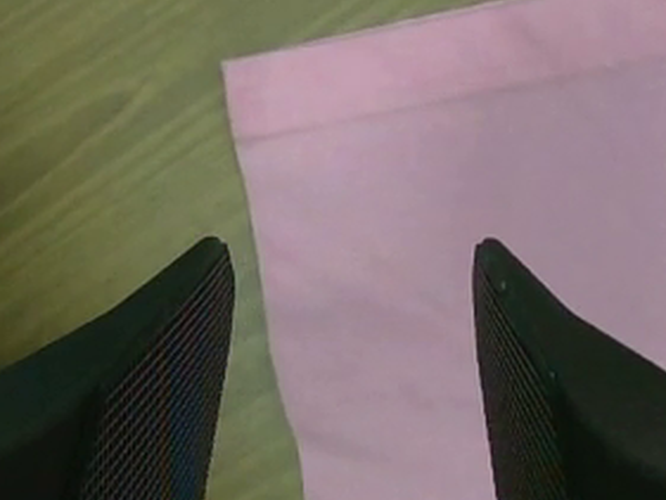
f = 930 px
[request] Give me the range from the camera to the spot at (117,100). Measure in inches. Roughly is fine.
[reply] Roughly 11 in
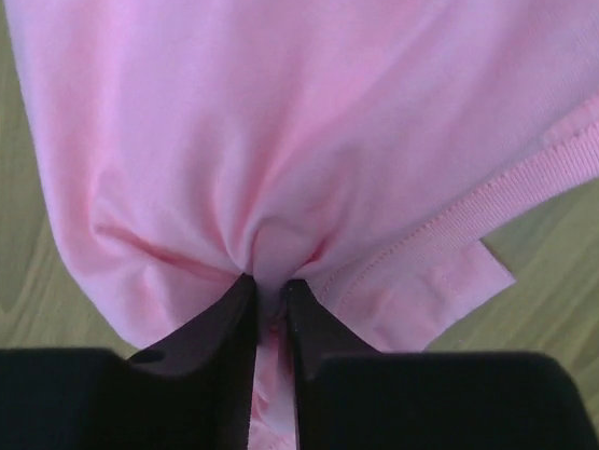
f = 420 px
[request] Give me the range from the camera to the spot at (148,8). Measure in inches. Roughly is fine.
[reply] Roughly 5 in
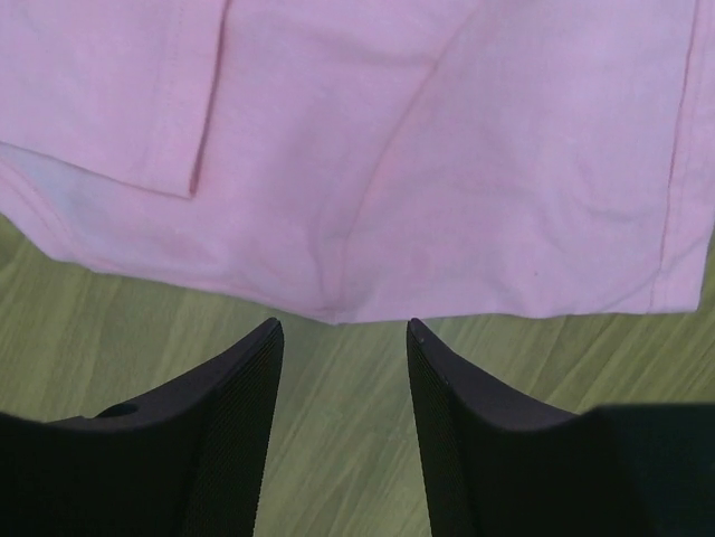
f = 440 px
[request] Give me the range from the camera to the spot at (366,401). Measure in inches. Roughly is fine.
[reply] Roughly 9 in
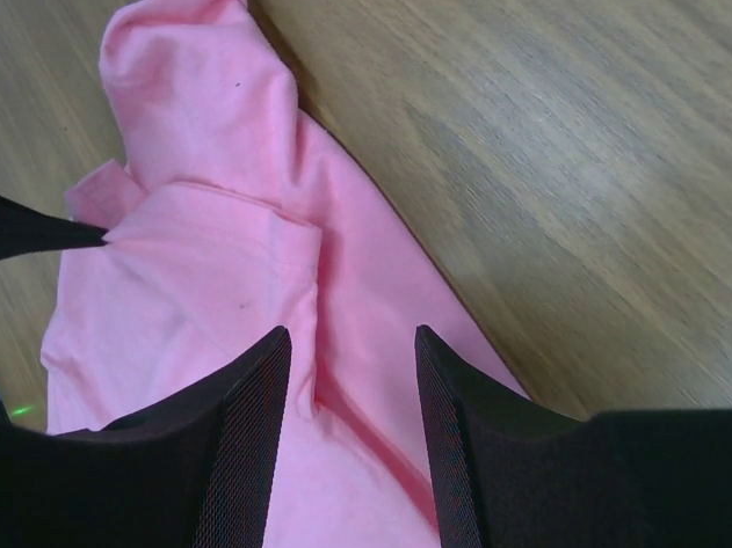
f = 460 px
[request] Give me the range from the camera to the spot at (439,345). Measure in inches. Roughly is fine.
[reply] Roughly 5 in
